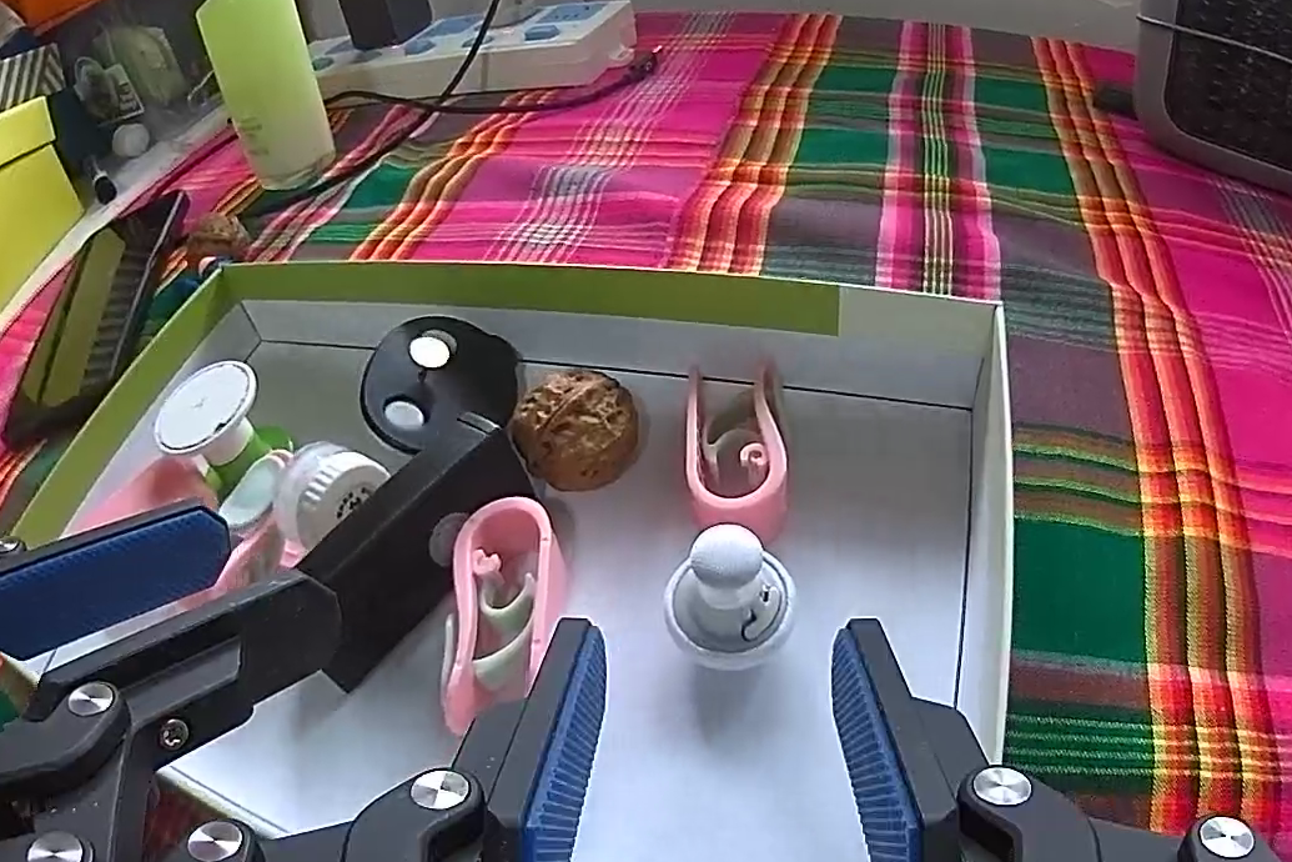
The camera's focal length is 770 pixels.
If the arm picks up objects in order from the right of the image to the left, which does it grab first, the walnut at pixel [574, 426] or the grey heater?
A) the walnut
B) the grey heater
B

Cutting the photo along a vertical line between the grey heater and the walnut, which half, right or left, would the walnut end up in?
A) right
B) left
B

